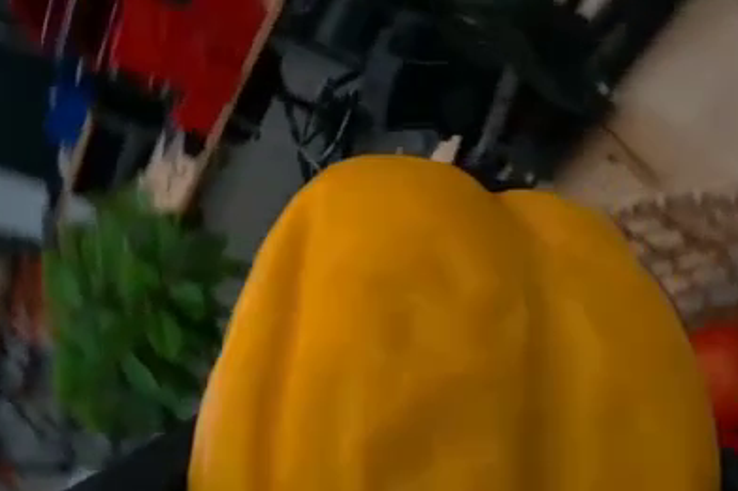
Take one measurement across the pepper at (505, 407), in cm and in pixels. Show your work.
Actual size ~ 6.3 cm
Edges: (202, 407), (708, 407)
Size in the image = 708 - 202 = 506 px
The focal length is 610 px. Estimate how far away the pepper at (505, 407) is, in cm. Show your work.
Distance = focal length * actual size / size in the image = 610 * 6.3 / 506 = 7.6 cm
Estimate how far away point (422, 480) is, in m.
0.07
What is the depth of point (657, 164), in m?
0.53
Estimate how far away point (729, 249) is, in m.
0.38
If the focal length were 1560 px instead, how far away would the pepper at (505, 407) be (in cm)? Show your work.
Distance = focal length * actual size / size in the image = 1560 * 6.3 / 506 = 19.4 cm
